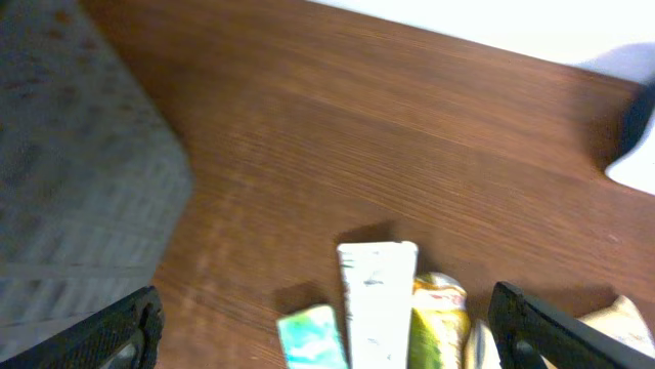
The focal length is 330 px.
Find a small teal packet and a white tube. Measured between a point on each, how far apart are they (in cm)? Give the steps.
Small teal packet: pixel (310, 337), depth ≈ 31.0 cm
White tube: pixel (379, 262), depth ≈ 33.5 cm
Difference across the image ≈ 9.3 cm
Depth difference = 33.5 - 31.0 = 2.5 cm
Distance = √(difference across the image² + depth difference²) = √(9.3² + 2.5²) = 9.6 cm
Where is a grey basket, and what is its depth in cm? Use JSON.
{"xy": [96, 174], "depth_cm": 21.8}
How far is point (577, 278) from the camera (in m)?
0.34
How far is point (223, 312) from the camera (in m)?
0.35
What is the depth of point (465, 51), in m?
0.43
